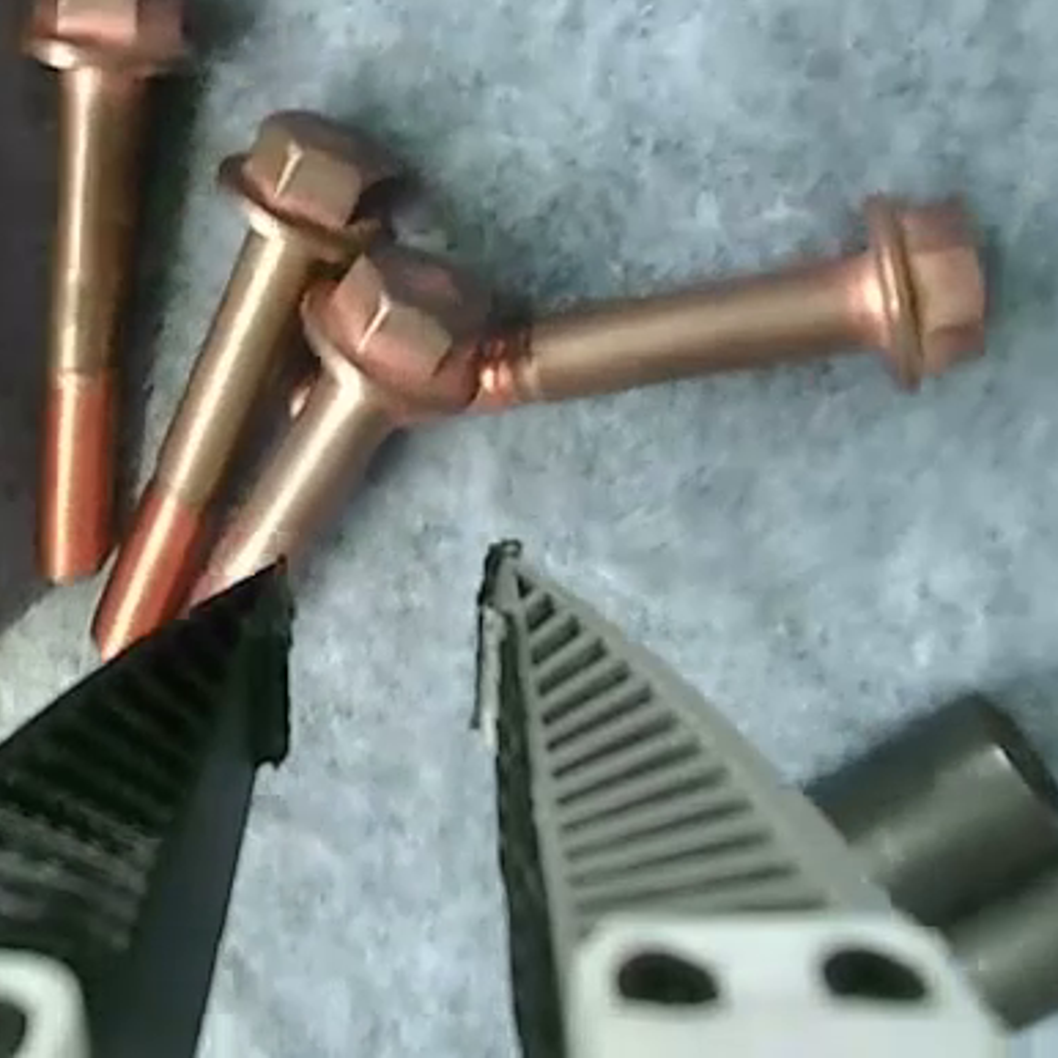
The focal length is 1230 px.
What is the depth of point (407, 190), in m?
0.142
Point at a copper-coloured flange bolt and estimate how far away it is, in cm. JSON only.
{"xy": [105, 23], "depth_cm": 12.7}
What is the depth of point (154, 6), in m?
0.128
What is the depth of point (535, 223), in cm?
14.0
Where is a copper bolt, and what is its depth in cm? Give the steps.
Position in the image: (903, 302)
Edge pixels: (569, 310), (982, 288)
Span in the image = sqrt((982 - 569)^2 + (310 - 288)^2) = 414 px
Actual span: about 4.1 cm
Distance = focal length * actual span / span in the image = 1230 * 4.1 / 414 = 12.2 cm
